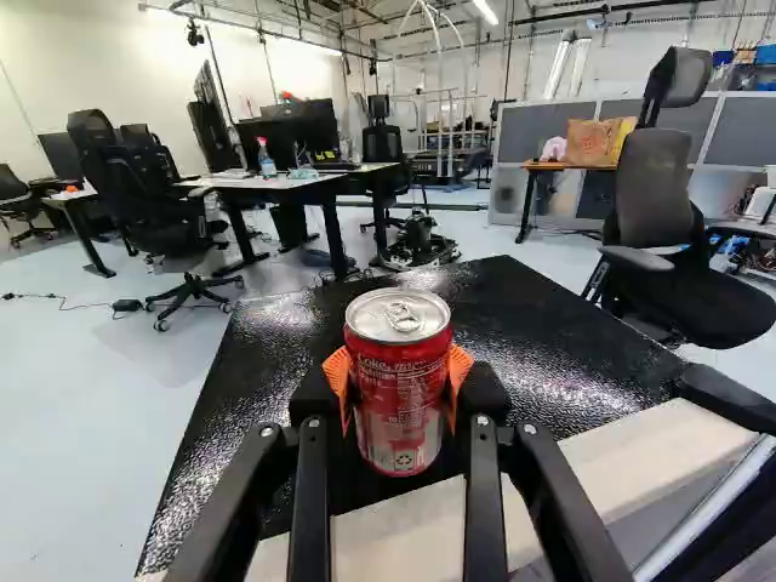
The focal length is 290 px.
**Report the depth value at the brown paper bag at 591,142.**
223.0 centimetres

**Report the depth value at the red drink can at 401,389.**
14.7 centimetres

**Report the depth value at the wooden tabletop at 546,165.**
249.6 centimetres

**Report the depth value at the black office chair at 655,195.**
110.4 centimetres

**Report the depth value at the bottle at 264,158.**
182.1 centimetres

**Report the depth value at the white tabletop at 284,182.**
159.6 centimetres

